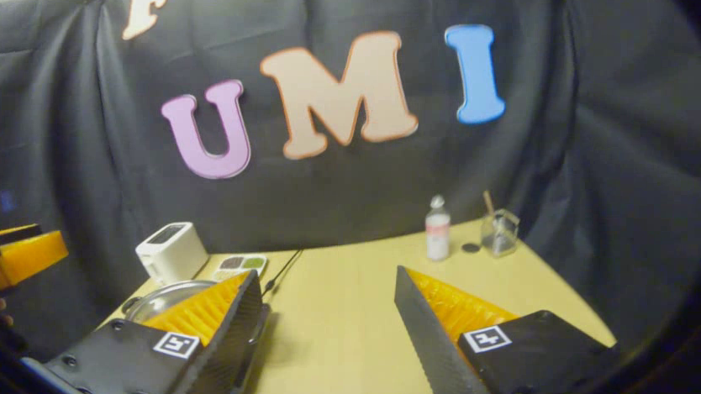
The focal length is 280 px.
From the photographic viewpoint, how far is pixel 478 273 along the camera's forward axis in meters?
0.579

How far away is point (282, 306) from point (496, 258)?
0.542 m

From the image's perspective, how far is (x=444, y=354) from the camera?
0.076 meters

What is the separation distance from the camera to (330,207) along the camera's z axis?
0.779 m

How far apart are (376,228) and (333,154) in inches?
11.30

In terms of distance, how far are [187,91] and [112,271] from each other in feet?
2.753

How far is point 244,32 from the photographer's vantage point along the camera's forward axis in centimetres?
56.1

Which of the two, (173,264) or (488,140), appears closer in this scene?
(173,264)

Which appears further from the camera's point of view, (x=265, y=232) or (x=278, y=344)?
(x=265, y=232)

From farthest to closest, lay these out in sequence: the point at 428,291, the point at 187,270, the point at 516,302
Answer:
the point at 187,270 → the point at 516,302 → the point at 428,291

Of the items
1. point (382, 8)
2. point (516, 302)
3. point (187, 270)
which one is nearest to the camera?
point (516, 302)

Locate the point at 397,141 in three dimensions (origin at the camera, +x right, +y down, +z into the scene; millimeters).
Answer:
(130, -167, 705)

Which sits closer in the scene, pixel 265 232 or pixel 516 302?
pixel 516 302

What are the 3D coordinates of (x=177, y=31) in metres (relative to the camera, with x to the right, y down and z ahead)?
(-0.499, -0.533, 0.517)

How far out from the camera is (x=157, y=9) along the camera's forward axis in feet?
1.473

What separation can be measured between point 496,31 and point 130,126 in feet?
3.778

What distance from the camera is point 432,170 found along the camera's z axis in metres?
0.741

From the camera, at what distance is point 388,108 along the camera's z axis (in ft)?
2.176

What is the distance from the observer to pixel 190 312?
9.1cm

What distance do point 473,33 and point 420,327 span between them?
81.9 cm

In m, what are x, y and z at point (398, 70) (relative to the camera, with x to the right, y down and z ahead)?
(0.135, -0.372, 0.626)

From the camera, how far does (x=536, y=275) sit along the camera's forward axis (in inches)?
19.61

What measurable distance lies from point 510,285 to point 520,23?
0.849 meters
